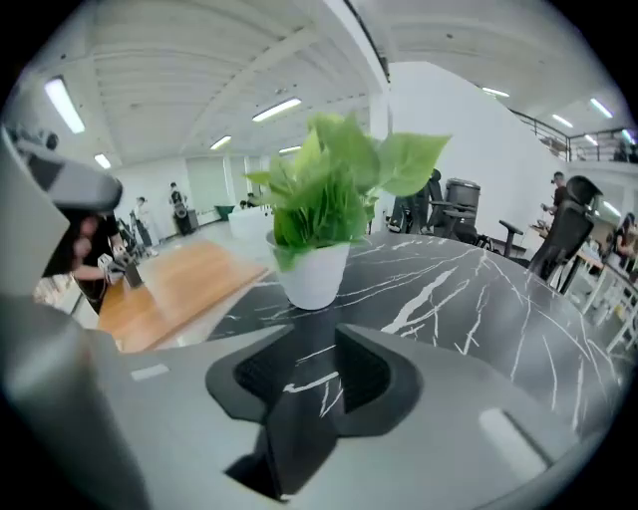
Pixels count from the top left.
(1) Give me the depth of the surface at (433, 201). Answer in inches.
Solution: 51.4 in
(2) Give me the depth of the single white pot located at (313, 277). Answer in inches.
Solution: 6.6 in
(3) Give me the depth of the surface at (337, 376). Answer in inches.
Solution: 4.9 in
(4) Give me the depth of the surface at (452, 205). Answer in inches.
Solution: 47.6 in
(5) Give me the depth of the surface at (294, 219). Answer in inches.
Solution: 5.5 in
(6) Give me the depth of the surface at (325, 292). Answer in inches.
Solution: 7.4 in
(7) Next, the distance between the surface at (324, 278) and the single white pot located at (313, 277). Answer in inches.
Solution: 0.5 in
